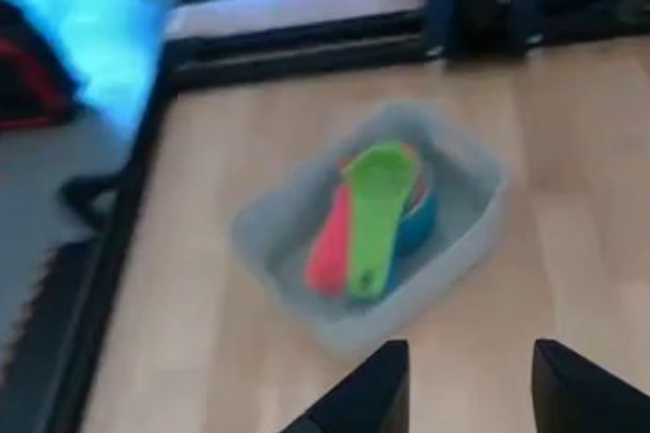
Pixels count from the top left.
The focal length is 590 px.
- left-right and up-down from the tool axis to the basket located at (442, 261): right: 10 mm and down: 99 mm
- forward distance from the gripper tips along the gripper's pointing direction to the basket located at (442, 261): 326 mm
